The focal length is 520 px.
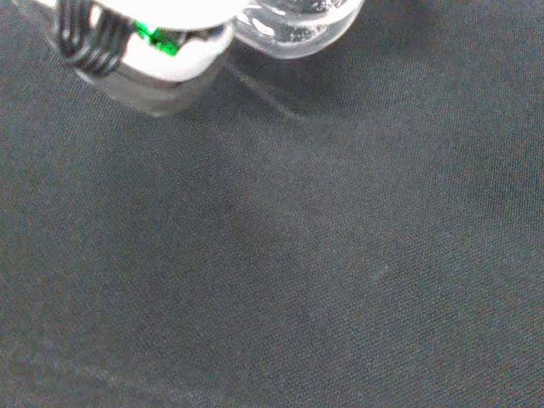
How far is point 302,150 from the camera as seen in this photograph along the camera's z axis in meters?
0.14

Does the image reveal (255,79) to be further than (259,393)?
Yes

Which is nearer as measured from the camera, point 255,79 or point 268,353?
point 268,353

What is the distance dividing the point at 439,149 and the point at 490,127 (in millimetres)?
18

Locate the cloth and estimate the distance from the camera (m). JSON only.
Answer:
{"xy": [323, 255], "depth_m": 0.131}

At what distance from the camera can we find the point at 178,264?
125mm

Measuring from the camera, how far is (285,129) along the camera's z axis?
0.14m

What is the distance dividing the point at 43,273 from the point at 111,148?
0.04 m

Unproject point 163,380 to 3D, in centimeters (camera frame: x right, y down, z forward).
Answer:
(-2.4, 3.9, 11.6)

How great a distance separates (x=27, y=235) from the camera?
122mm

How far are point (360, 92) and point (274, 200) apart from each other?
0.139 feet

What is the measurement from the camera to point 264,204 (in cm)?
13.3

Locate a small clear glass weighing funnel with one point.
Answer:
(293, 21)

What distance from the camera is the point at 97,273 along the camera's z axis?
12.1cm

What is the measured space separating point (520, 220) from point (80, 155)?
11.7 centimetres

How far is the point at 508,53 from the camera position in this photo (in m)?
0.16

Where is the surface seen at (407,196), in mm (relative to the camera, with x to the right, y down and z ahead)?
(36, -2, 140)

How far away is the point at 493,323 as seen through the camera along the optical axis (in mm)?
131
